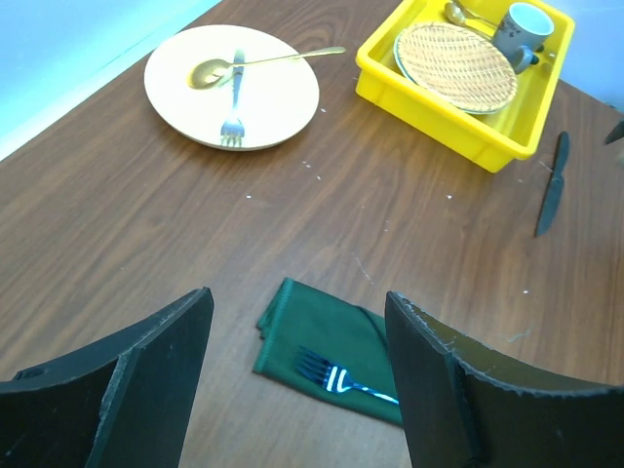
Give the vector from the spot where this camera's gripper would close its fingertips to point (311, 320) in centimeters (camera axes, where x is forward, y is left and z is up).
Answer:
(19.8, -0.2, -5.1)

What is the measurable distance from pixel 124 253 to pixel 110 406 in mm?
314

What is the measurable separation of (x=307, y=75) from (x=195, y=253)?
0.267 metres

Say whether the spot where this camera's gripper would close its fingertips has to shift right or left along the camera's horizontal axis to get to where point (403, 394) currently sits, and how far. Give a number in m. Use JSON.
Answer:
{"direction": "right", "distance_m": 0.035}

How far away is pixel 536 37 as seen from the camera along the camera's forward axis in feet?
1.733

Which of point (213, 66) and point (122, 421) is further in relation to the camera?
point (213, 66)

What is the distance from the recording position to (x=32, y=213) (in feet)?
1.159

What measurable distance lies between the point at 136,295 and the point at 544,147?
57.4 cm

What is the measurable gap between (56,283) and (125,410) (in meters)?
0.312

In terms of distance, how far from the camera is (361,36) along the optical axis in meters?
0.584

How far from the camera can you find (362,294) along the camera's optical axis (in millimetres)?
387

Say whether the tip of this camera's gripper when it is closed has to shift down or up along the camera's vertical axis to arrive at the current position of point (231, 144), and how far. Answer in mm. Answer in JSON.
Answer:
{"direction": "up", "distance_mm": 123}

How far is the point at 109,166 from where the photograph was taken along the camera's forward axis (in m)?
0.392

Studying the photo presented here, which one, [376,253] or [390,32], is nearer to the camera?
[376,253]

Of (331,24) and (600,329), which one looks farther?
(331,24)

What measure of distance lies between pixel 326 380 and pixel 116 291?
0.666ft

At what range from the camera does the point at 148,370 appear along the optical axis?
0.092 metres

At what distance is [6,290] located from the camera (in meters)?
0.319

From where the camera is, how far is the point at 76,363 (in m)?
0.078

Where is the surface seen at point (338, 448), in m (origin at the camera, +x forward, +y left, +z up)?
(0.319, -0.017, -0.179)

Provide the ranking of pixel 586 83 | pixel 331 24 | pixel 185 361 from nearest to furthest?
pixel 185 361, pixel 331 24, pixel 586 83

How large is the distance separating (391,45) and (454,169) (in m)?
0.213

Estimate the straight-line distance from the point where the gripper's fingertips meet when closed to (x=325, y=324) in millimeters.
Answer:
209

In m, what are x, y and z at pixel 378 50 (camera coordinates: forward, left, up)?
(0.504, -0.081, 0.250)

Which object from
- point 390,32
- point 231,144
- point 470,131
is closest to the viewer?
point 231,144

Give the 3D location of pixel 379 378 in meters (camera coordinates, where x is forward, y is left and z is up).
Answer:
(0.341, -0.055, -0.127)

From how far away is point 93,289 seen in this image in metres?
0.334
